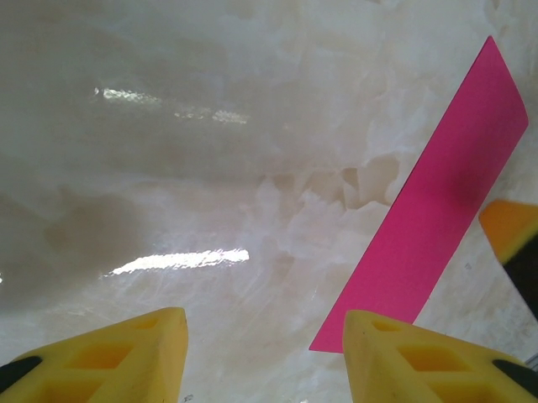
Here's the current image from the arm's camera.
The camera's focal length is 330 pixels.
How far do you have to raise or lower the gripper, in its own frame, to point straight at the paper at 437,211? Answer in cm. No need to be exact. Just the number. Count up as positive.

-2

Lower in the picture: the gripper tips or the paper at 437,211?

the gripper tips

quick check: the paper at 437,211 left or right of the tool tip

right

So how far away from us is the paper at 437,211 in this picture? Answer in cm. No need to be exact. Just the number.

20

